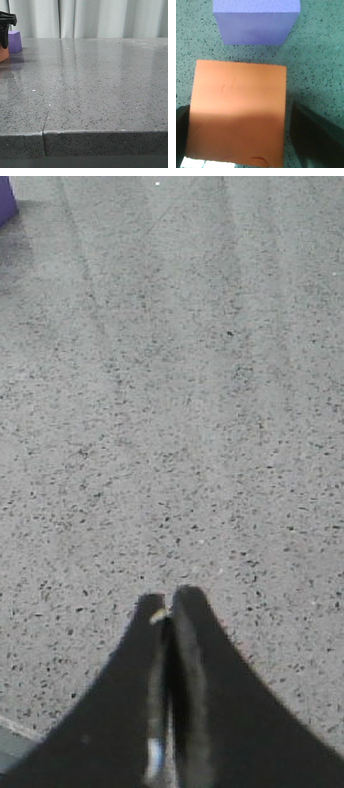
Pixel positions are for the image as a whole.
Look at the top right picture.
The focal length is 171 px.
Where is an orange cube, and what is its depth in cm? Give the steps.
Location: (238, 115)
Edge pixels: (189, 109), (284, 117)
Span in the image = sqrt((284 - 189)**2 + (117 - 109)**2) = 95 px
Real span ~ 5.9 cm
Distance from the camera = focal length * real span / span in the image = 171 * 5.9 / 95 = 10.6 cm
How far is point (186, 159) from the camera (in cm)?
15.9
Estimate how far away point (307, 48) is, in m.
0.177
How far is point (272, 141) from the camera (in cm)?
10.3
